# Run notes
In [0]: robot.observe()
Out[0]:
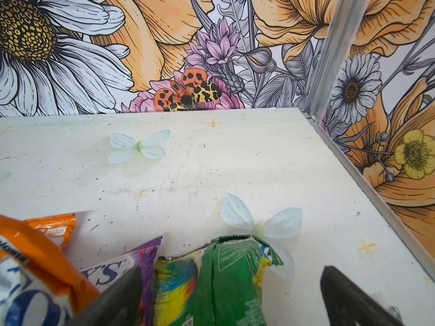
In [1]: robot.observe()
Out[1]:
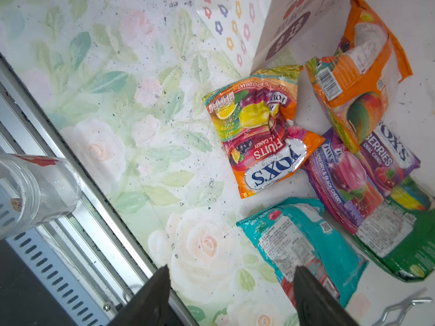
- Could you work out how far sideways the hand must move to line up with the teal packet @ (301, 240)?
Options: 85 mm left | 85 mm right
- 85 mm right
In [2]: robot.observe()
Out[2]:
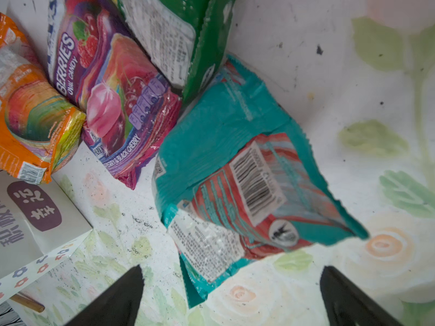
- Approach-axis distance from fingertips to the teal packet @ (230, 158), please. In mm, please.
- 28 mm
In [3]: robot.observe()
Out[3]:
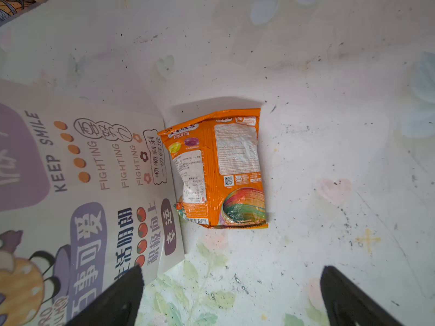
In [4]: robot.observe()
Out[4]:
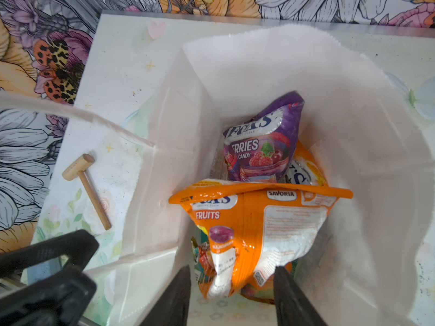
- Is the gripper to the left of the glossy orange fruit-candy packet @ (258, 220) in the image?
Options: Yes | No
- Yes
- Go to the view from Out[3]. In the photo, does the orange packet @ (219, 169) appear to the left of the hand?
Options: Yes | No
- Yes
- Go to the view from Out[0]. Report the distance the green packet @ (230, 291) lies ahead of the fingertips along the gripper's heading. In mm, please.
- 7 mm
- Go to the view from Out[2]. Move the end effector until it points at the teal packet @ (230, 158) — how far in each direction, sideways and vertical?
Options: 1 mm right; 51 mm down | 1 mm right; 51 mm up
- 1 mm right; 51 mm up
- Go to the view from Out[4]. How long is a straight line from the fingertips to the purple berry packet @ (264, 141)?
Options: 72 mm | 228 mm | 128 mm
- 128 mm
